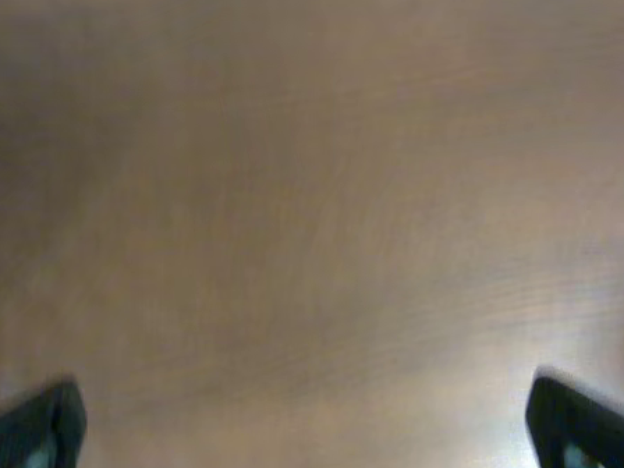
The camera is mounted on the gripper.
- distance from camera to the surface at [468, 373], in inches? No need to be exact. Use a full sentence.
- The surface at [468, 373] lies at roughly 11 in from the camera.
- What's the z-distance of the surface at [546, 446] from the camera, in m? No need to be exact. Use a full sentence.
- The camera is separated from the surface at [546, 446] by 0.09 m.
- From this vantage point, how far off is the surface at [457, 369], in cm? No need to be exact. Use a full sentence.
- In camera coordinates, the surface at [457, 369] has a depth of 27 cm.
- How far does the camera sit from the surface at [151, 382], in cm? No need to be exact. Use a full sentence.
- The surface at [151, 382] is at a depth of 26 cm.
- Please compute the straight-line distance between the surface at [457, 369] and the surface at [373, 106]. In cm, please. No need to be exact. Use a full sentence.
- Measured point to point, the surface at [457, 369] and the surface at [373, 106] are 17 cm apart.
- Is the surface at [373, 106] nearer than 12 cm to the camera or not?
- Nope
